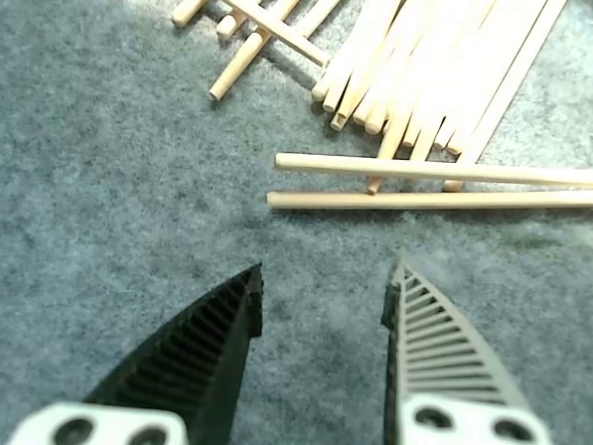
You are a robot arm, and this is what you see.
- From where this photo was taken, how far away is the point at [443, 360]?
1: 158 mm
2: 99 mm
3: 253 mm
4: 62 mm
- 2
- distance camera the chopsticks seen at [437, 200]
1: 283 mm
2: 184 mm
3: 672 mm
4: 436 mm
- 2
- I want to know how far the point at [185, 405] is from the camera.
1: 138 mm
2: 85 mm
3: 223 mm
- 2
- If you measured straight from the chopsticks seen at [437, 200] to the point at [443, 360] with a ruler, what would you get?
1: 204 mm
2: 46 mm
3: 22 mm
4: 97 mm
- 4
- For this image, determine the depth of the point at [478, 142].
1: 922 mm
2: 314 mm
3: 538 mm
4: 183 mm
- 4
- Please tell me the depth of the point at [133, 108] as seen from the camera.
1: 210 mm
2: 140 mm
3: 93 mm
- 1
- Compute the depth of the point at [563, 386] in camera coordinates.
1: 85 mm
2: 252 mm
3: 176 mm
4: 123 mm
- 3
